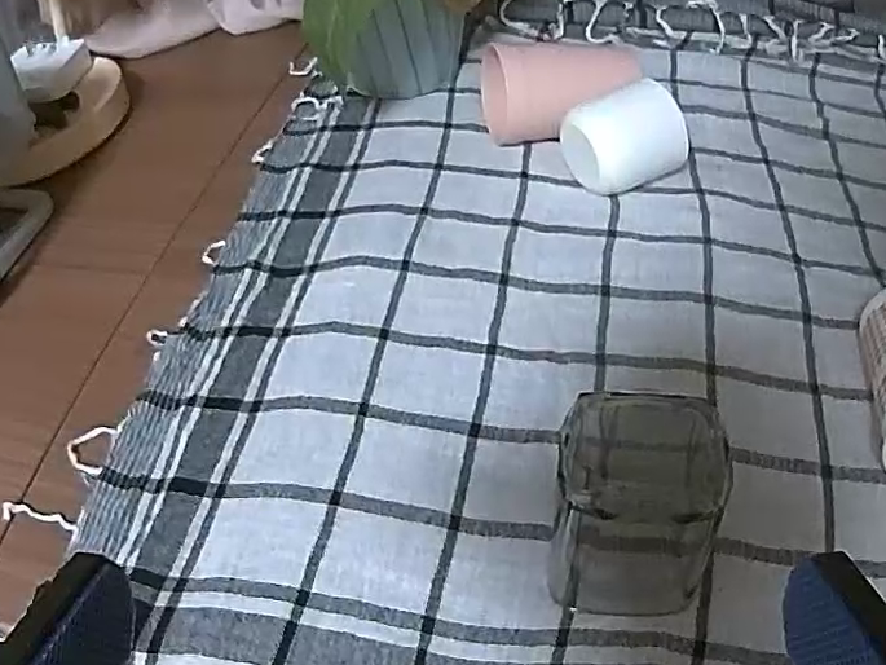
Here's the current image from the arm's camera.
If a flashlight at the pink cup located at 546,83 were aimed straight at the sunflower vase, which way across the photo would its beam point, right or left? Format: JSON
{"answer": "left"}
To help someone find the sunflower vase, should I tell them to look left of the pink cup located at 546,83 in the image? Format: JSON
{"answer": "yes"}
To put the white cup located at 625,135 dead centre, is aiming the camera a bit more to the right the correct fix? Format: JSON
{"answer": "yes"}
